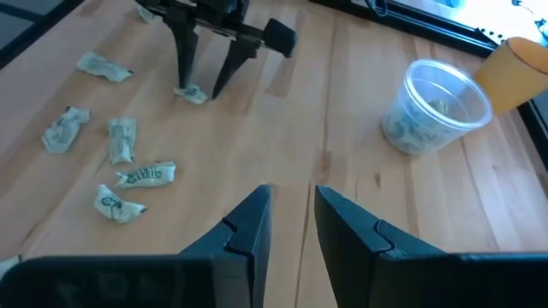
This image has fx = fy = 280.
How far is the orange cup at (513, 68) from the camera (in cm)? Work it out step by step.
True size ~ 8.6 cm
Edge pixels: (500, 45), (530, 98)
Size in the image = sqrt((530 - 500)**2 + (98 - 45)**2) = 61 px
Depth = focal length * true size / size in the image = 280 * 8.6 / 61 = 39.5 cm
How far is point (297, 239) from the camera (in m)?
0.274
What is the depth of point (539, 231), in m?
0.346
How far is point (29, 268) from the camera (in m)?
0.033
